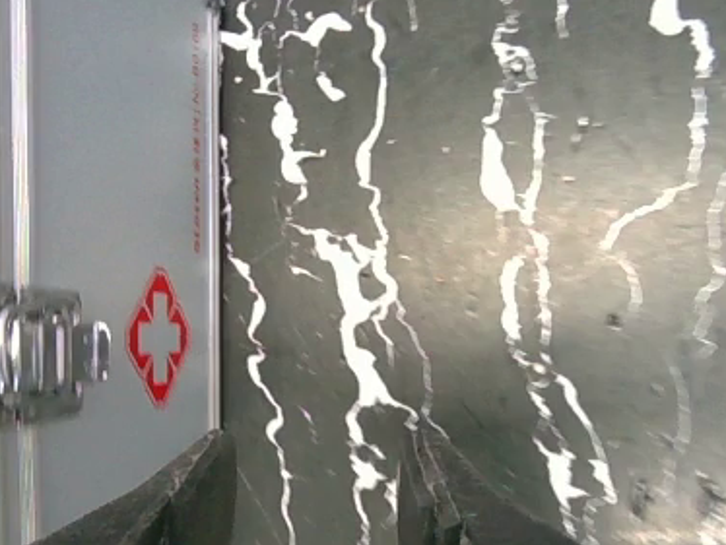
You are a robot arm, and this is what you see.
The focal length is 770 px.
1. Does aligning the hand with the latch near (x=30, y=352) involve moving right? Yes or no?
no
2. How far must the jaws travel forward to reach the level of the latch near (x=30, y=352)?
19 millimeters
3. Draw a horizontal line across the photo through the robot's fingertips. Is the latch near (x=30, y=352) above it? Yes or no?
yes
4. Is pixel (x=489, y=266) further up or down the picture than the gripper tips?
up
